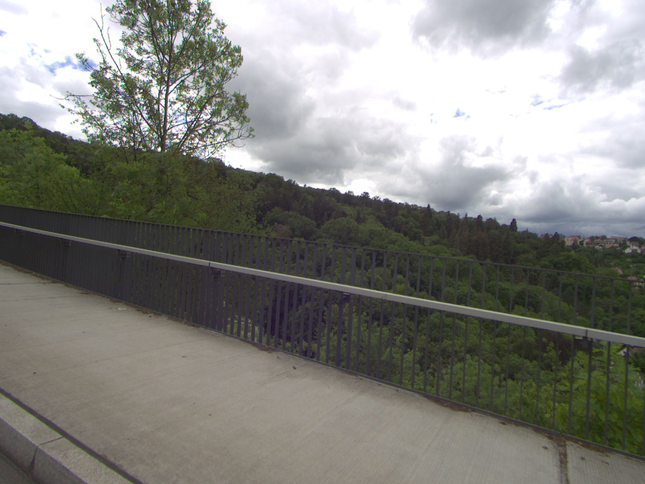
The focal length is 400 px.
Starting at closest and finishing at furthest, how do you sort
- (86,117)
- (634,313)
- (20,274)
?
(634,313)
(20,274)
(86,117)

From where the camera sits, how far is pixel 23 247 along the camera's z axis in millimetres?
8524

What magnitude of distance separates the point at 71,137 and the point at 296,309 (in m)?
10.5

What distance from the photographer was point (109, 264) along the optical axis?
6.63 metres

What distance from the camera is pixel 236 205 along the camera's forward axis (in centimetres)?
1167

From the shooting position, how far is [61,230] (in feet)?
24.9

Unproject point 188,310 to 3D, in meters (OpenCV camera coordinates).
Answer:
(-4.35, 2.15, 12.78)

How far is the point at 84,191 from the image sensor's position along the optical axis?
37.3 ft

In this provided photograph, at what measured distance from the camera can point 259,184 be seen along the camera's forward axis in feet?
41.2

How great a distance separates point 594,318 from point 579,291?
0.72 ft

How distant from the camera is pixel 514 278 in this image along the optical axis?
11.2 ft

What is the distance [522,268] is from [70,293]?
6.83 meters

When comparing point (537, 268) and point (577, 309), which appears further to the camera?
point (537, 268)

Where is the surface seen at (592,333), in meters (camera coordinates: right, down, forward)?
(2.06, 0.67, 3.08)

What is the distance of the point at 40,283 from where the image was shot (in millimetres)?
7138

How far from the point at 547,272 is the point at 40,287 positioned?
7.63 m

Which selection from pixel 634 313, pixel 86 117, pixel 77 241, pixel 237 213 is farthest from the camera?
pixel 237 213

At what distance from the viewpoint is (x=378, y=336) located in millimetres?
35061

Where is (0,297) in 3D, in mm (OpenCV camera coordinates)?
(-4799, 792, 5781)

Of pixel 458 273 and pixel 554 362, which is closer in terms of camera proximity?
pixel 458 273

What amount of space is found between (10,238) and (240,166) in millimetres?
6029

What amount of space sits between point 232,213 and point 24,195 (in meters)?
6.78
